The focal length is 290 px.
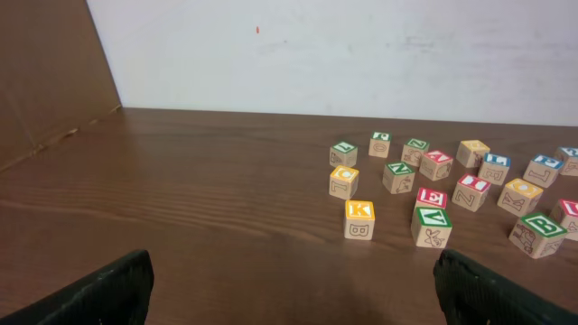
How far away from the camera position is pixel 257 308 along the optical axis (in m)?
0.256

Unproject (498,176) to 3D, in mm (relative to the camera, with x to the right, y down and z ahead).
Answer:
(278, 18, 391)

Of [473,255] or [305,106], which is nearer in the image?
[473,255]

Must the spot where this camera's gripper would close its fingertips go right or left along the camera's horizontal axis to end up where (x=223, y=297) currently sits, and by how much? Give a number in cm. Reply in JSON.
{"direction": "left", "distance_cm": 6.1}

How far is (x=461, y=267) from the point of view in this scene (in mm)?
79

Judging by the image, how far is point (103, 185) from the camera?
1.388ft

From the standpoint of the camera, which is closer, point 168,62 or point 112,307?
point 112,307

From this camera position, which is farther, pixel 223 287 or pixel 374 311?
pixel 223 287

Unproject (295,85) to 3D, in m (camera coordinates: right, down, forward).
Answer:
(0.009, -0.158, 0.600)

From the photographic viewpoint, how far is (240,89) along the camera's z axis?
626 mm

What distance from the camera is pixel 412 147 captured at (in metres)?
0.433

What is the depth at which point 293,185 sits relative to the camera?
40.9cm

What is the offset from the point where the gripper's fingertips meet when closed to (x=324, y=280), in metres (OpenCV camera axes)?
(0.033, 0.078, 0.183)

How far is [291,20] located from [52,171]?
1.558ft

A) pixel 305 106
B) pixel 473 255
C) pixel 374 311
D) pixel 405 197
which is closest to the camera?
pixel 374 311

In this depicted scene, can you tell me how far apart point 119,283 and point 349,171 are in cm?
32.5

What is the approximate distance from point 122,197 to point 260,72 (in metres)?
0.350

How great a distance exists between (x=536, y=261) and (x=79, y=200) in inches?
21.38

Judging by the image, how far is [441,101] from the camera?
1.854ft

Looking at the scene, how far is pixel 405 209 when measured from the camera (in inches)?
14.12

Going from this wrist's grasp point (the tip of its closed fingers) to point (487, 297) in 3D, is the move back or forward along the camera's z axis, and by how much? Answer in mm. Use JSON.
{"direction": "back", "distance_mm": 28}

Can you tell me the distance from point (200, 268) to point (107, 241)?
0.406ft

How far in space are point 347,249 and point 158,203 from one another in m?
0.247

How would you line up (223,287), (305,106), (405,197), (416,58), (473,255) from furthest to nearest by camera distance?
(305,106)
(416,58)
(405,197)
(473,255)
(223,287)

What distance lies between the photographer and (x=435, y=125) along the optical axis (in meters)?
0.561

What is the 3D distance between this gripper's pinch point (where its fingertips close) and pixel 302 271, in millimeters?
206

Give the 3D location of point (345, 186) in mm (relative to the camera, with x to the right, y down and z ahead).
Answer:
(68, 30, 368)
